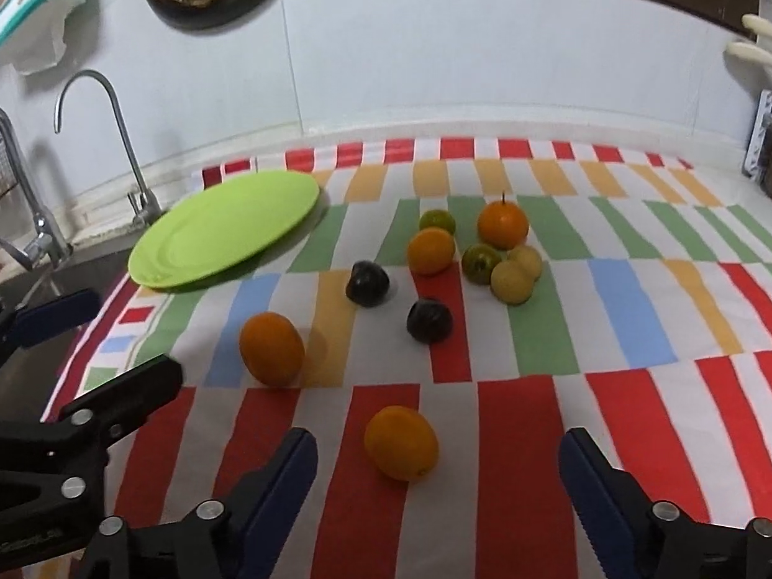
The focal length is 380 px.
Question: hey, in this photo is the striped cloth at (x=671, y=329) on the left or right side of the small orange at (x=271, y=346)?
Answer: right

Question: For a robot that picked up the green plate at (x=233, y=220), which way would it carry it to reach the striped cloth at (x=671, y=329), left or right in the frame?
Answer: right

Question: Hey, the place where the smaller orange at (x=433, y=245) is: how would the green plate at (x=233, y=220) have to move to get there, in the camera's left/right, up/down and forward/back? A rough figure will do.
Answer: right: 22 centimeters / down: 6 centimeters / back: 10 centimeters

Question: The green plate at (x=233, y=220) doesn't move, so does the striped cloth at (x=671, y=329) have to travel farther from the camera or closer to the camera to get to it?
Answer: farther

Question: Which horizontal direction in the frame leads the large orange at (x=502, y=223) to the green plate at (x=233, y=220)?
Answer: left

